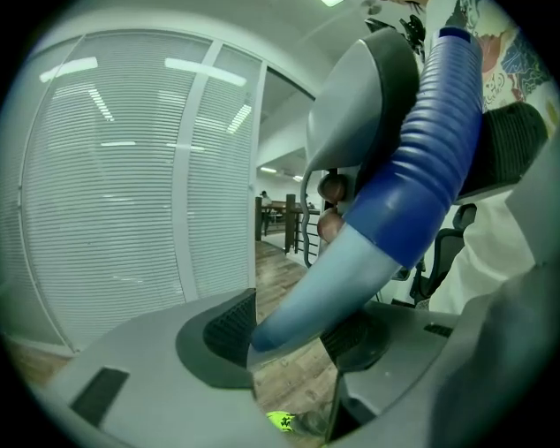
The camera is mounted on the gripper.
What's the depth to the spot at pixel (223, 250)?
0.88 metres
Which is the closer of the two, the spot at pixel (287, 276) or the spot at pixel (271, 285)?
The spot at pixel (271, 285)
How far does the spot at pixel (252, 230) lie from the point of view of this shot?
1.00 metres
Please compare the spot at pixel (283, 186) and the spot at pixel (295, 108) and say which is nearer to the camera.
The spot at pixel (295, 108)
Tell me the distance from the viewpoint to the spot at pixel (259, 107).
0.87 metres
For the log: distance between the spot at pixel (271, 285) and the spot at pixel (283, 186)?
3.97 metres
